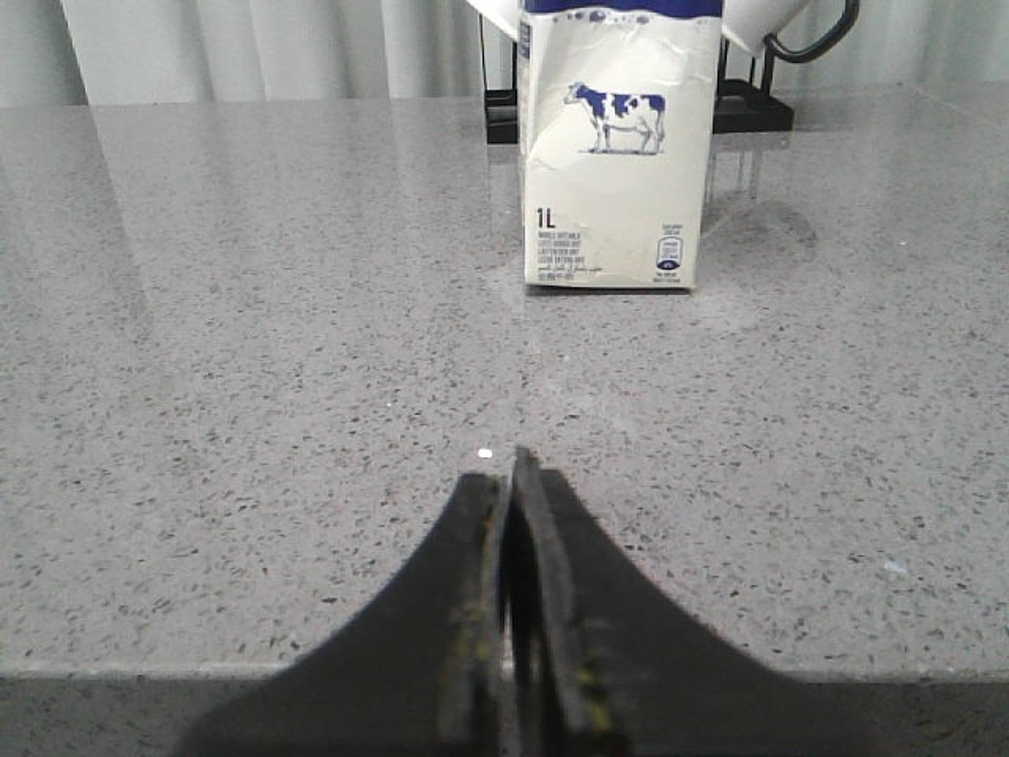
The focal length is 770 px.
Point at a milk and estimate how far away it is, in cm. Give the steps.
Location: (614, 158)
Edge pixels: (521, 144), (708, 144)
Size in the image = 708 - 521 = 187 px
Physical size ≈ 7.3 cm
Depth = focal length · physical size / size in the image = 770 · 7.3 / 187 = 30.1 cm
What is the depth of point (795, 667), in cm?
16.8
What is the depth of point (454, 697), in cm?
6.1
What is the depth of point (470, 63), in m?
0.732
